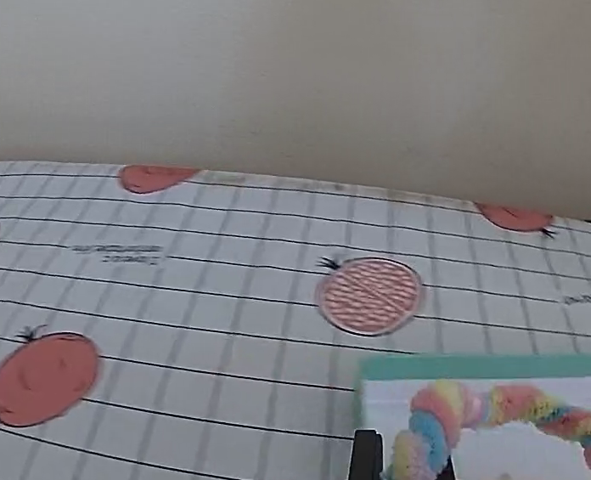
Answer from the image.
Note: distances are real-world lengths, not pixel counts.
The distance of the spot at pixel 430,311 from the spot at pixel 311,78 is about 226 millimeters.
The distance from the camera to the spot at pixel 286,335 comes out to 286 millimeters.
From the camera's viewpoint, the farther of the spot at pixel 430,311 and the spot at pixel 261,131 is the spot at pixel 261,131.
